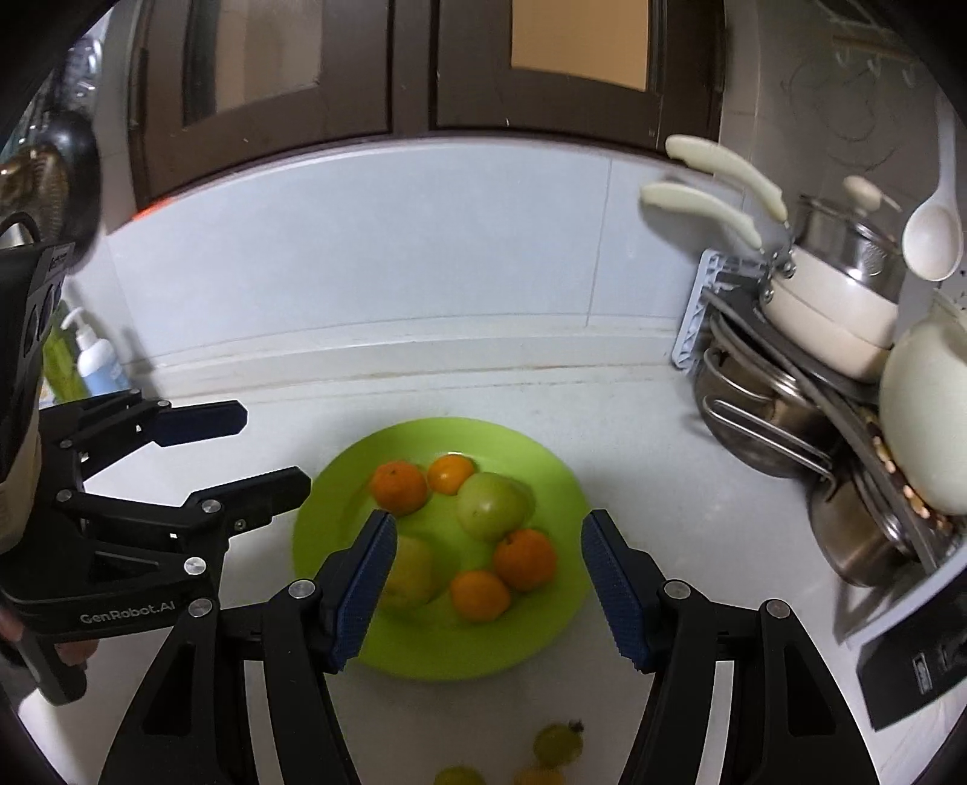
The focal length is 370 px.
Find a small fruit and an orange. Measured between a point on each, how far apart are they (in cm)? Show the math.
Small fruit: pixel (397, 486), depth ≈ 26.0 cm
Orange: pixel (478, 595), depth ≈ 20.4 cm
Offset across the image ≈ 8.2 cm
Depth offset = 26.0 - 20.4 = 5.6 cm
Total distance = sqrt(offset across the image^2 + depth offset^2) = sqrt(8.2^2 + 5.6^2) = 9.9 cm
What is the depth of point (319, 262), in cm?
32.8
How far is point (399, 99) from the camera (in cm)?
27.6
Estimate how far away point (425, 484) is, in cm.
27.3
